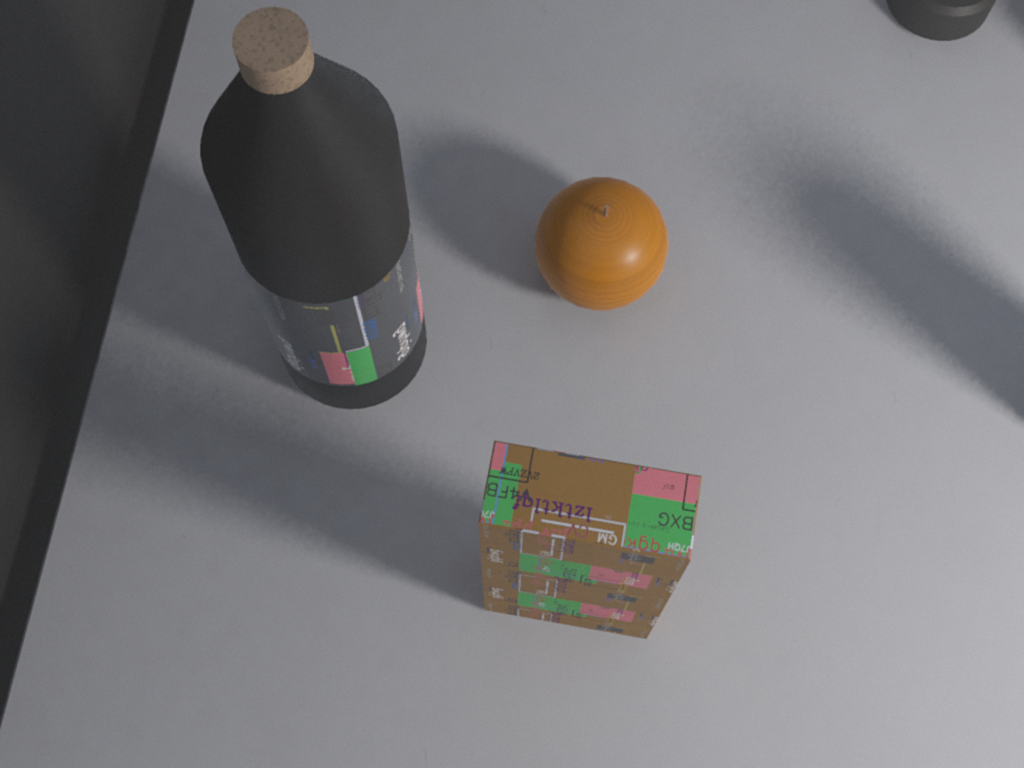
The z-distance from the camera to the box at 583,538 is 578 millimetres.
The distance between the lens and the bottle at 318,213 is 582 millimetres.
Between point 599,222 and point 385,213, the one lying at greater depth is point 599,222.
